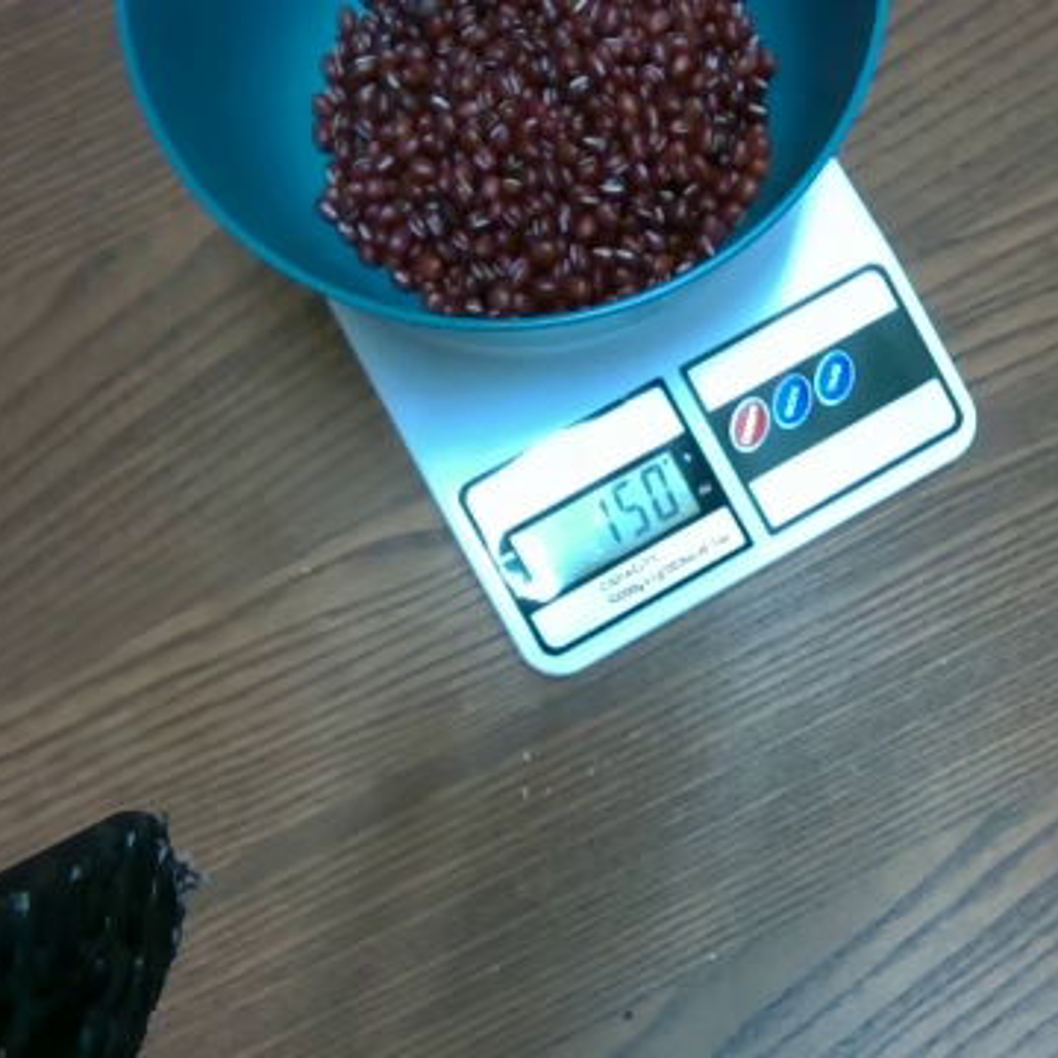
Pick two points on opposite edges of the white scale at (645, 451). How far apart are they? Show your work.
Actual span ≈ 15.1 cm
Opposite edges: (435, 500), (891, 255)
Apparent span = sqrt((891 - 435)^2 + (500 - 255)^2) = 518 px
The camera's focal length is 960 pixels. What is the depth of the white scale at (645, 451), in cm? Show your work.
Distance = focal length * actual span / apparent span = 960 * 15.1 / 518 = 28.0 cm
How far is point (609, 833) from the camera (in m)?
0.283
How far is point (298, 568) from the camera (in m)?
0.291
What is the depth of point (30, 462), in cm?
29.5
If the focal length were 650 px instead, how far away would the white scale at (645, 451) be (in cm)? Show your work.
Distance = focal length * actual span / apparent span = 650 * 15.1 / 518 = 18.9 cm
